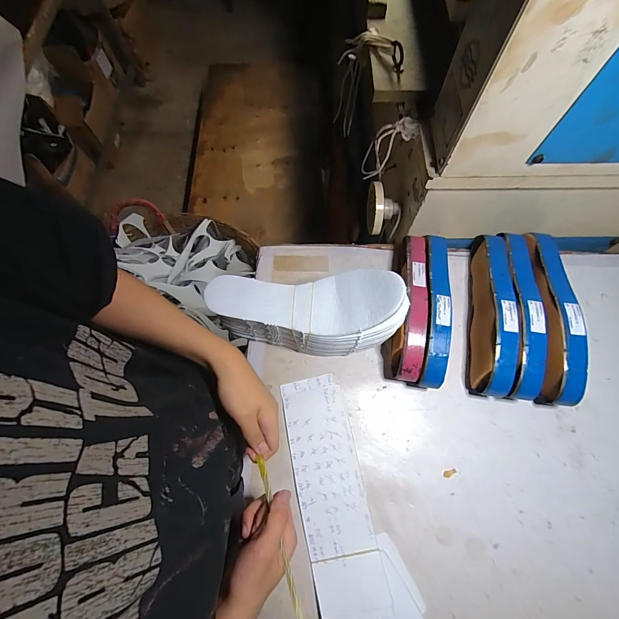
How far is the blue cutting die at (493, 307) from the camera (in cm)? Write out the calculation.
Endpoints: (495, 236), (491, 397)
Actual size ≈ 26.2 cm
Size in pixels = sqrt((495 - 491)^2 + (397 - 236)^2) = 161 px
Focal length ≈ 320 px
Depth = focal length * actual size / size in pixels = 320 * 26.2 / 161 = 52.1 cm
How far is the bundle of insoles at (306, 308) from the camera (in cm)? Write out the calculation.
Endpoints: (209, 309), (409, 301)
Actual size ≈ 30.0 cm
Size in pixels = sqrt((409 - 209)^2 + (309 - 301)^2) = 200 px
Depth = focal length * actual size / size in pixels = 320 * 30.0 / 200 = 48.0 cm
